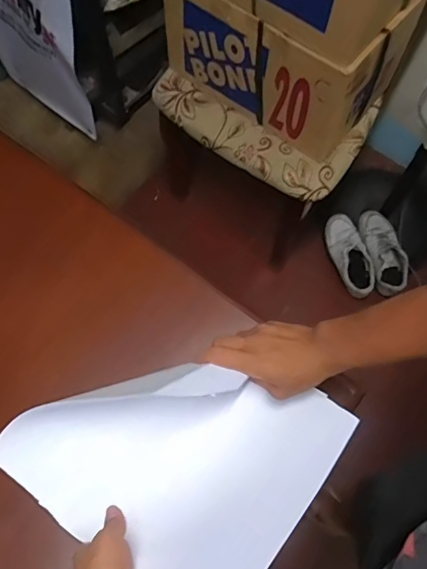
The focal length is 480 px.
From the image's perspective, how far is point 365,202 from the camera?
1.626m

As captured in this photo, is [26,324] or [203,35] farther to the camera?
[203,35]

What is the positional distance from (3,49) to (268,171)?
1008mm

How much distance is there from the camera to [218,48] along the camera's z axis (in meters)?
1.010

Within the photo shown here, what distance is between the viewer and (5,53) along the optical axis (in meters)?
1.534

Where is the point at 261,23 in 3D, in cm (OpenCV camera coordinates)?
(8.8, -47.1, 89.7)

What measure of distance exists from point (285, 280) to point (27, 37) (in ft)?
3.312

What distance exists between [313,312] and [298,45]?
85.1cm

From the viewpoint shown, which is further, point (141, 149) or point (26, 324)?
point (141, 149)

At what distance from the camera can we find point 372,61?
0.911m

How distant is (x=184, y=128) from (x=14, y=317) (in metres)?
0.658

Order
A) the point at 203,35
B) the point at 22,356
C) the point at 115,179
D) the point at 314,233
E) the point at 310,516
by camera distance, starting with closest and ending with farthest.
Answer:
the point at 22,356 → the point at 203,35 → the point at 310,516 → the point at 314,233 → the point at 115,179

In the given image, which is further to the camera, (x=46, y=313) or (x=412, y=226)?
(x=412, y=226)

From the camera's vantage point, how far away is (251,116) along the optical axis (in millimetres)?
1098

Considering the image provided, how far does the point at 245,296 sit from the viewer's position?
62.82 inches

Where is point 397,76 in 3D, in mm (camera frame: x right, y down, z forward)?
(497, -558, 1311)

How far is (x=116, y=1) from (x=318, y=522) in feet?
4.807

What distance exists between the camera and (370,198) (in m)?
1.623

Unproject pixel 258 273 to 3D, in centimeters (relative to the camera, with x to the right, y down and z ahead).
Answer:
(14.7, -3.3, 155.1)

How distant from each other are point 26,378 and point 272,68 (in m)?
0.729

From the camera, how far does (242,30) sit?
0.936 metres

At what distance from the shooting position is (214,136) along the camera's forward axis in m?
1.090

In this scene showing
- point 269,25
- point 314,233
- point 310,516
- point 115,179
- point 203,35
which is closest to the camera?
point 269,25
